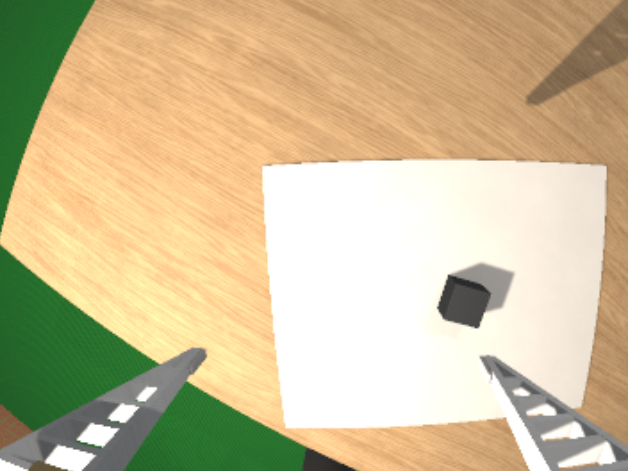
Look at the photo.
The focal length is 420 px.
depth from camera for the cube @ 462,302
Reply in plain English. The camera is separated from the cube @ 462,302 by 321 millimeters.
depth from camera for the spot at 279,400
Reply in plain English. The camera is separated from the spot at 279,400 by 388 millimeters.
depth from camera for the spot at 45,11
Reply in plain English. The camera is separated from the spot at 45,11 by 969 millimeters.
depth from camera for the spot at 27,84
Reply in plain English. The camera is separated from the spot at 27,84 by 1004 millimeters.
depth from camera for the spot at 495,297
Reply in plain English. The camera is separated from the spot at 495,297 by 349 millimeters.
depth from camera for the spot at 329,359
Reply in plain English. The camera is separated from the spot at 329,359 by 374 millimeters.
